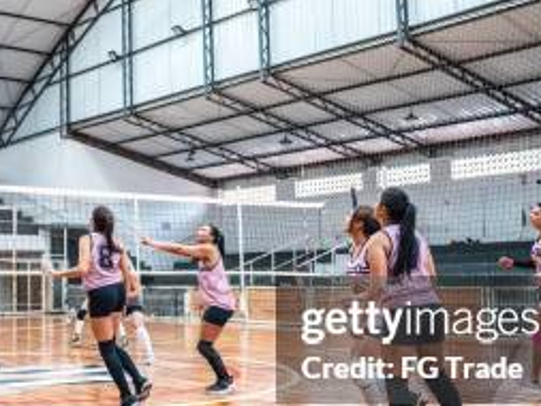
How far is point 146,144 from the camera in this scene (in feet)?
101

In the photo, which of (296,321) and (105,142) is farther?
(105,142)

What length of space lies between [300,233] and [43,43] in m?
11.9

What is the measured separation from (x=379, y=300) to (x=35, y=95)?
2793 centimetres

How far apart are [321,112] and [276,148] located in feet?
12.6

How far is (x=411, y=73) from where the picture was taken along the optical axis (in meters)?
23.3

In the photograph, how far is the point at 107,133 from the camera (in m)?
30.2

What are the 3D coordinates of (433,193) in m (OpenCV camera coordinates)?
(5.45, -0.34, 28.26)

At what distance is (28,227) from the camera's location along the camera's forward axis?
2858 centimetres

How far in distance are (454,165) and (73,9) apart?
14.3m

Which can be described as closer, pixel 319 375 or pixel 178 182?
pixel 319 375

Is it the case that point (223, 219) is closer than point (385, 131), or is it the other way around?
point (385, 131)

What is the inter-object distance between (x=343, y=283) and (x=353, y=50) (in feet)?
20.2

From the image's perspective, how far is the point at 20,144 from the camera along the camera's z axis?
31228mm

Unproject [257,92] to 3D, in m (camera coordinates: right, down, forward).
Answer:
(-0.45, -3.48, 25.25)

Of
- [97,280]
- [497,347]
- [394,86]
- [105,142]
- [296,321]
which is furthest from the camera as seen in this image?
[105,142]

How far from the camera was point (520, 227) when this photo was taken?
26.7 m

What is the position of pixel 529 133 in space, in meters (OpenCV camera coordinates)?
(7.86, -2.16, 25.90)

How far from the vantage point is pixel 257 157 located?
30.9 meters

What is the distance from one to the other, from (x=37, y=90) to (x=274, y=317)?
1578cm

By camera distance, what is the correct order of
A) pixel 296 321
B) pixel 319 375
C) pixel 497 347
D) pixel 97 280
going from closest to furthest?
pixel 97 280, pixel 319 375, pixel 497 347, pixel 296 321

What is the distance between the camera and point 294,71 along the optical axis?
76.7 feet

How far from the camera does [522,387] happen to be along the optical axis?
29.0ft
